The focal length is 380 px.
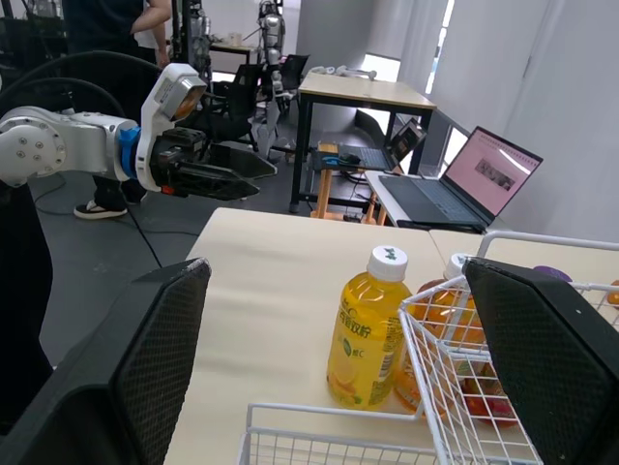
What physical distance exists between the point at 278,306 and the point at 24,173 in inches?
11.41

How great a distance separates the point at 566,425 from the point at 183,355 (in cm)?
7.4

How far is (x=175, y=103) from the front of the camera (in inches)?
12.70

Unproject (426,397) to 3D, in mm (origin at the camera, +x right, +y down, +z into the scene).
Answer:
(48, 68, 157)

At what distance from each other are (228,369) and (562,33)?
125.4 centimetres

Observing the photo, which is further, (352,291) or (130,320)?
(352,291)

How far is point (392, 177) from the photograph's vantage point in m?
1.242

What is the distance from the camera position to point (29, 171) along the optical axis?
13.33 inches

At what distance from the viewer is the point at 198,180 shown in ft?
1.117

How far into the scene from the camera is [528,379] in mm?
76

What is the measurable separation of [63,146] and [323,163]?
127.4 cm

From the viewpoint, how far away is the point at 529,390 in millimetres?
76

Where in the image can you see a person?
[127,19]

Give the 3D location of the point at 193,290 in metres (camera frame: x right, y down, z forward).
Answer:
(-0.028, 0.013, 0.088)

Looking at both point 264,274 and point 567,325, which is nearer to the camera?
point 567,325

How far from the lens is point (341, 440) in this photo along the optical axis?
0.267 metres

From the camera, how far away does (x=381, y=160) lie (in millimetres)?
1634

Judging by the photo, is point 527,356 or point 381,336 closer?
point 527,356
